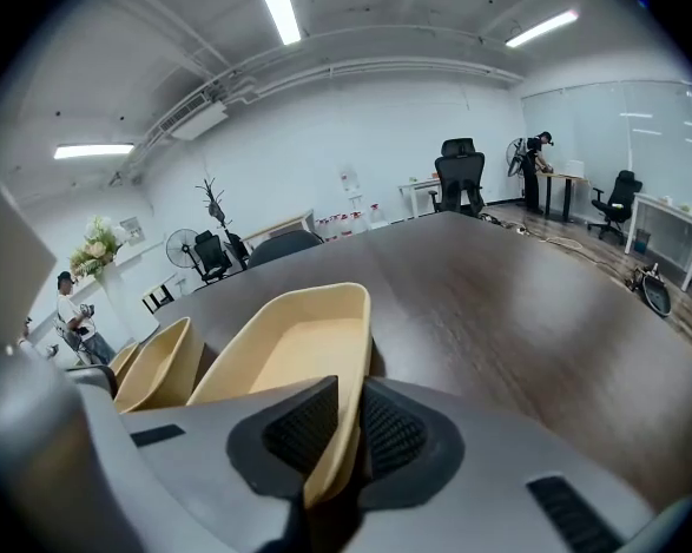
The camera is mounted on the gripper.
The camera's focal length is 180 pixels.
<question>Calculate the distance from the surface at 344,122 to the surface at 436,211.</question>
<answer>about 2.01 m</answer>
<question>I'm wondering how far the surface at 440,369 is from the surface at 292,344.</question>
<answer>about 0.13 m</answer>
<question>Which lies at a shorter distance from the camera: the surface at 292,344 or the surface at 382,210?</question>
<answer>the surface at 292,344</answer>
